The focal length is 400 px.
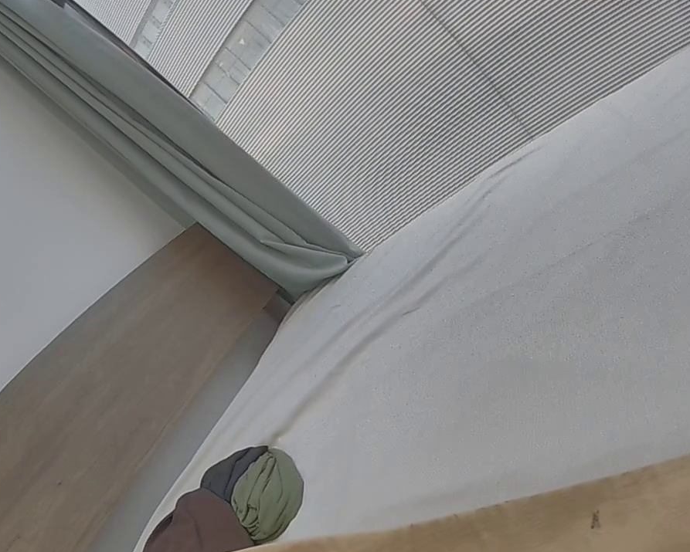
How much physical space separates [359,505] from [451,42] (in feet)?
3.826

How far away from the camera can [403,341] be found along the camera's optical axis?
0.576 metres

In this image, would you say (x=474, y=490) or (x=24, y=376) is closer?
(x=474, y=490)

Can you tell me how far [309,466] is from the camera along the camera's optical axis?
0.477 m

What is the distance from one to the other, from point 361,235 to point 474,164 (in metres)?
0.428

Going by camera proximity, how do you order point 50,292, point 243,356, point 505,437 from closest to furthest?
point 505,437, point 50,292, point 243,356

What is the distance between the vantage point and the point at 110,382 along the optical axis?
3.035ft

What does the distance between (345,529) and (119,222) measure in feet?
4.253

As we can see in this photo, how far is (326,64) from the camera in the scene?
1185 mm

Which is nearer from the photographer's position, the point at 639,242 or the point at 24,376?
the point at 639,242

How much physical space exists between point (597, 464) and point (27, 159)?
1.641 m

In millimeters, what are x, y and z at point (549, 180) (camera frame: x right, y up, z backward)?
(357, 183, -686)

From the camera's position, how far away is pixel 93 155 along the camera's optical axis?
136.1 centimetres

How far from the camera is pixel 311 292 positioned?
1.395 metres

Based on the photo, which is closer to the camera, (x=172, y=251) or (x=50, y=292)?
(x=50, y=292)

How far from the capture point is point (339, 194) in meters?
1.343

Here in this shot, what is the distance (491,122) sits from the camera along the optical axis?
1.129 m

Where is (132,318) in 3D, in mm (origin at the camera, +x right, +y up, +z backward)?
(-610, -97, -1074)

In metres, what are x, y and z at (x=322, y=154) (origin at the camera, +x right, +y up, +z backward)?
(-0.069, 0.388, -1.300)

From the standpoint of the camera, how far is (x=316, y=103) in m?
1.242

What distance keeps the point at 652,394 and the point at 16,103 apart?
189.0 cm

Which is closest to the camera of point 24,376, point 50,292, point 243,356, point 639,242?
point 639,242

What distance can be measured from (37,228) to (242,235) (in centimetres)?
64.9
